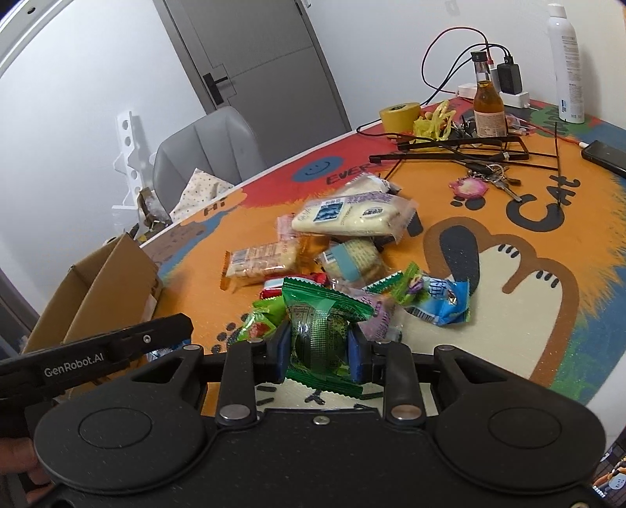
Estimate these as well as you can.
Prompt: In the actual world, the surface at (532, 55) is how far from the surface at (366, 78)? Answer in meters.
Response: It comes to 1.059 m.

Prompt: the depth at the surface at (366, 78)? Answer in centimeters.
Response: I'd estimate 133.7 cm.

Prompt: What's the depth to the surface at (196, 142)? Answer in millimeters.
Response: The depth is 1056 mm.

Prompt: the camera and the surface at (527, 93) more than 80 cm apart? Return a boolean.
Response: false

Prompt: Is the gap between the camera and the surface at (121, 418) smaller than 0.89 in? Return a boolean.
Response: false

